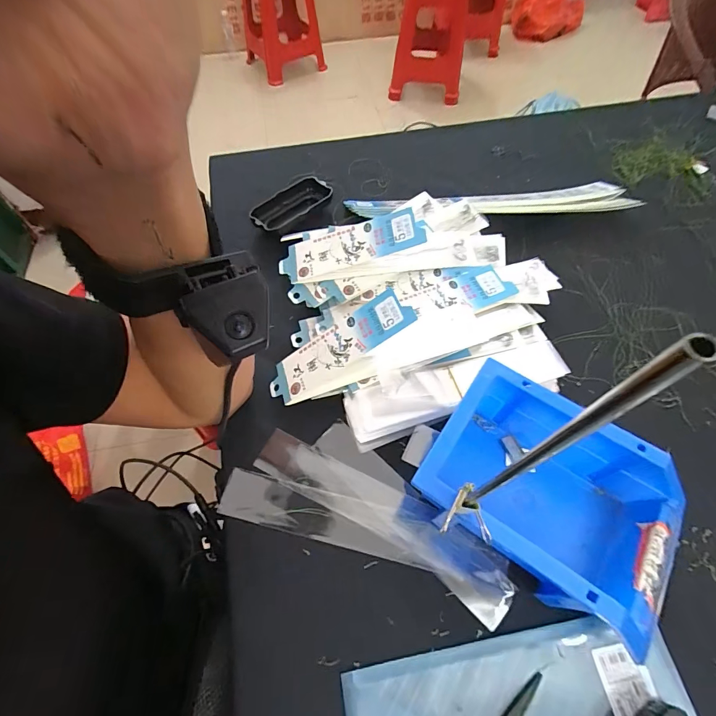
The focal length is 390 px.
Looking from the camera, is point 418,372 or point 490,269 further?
point 490,269

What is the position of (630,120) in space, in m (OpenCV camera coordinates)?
(0.443, -0.389, 0.624)

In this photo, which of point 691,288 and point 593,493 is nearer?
point 593,493

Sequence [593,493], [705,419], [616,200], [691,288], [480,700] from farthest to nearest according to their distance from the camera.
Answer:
1. [616,200]
2. [691,288]
3. [705,419]
4. [593,493]
5. [480,700]

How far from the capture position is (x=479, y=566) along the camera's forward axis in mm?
324

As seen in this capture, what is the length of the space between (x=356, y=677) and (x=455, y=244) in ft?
1.34

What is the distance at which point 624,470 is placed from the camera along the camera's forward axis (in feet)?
1.03

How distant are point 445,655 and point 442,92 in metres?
2.70

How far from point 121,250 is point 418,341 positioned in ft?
0.96

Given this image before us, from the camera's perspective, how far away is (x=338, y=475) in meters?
0.36

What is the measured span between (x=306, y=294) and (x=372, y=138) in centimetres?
38.3

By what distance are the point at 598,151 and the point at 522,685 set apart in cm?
70.2

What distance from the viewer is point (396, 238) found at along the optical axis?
39.6 centimetres

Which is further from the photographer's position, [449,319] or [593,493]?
[449,319]

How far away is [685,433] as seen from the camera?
1.264 ft

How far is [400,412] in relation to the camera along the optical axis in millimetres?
387

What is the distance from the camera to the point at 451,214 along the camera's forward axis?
0.47 meters

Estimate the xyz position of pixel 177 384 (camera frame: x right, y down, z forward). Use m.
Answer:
(-0.124, 0.017, 0.263)

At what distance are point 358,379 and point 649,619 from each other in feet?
0.89

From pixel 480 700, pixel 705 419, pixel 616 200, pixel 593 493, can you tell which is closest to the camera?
pixel 480 700

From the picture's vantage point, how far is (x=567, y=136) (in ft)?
2.08

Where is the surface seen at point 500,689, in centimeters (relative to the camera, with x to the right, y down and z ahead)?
(10.1, 23.5, 28.7)

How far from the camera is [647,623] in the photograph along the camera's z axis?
0.27 metres
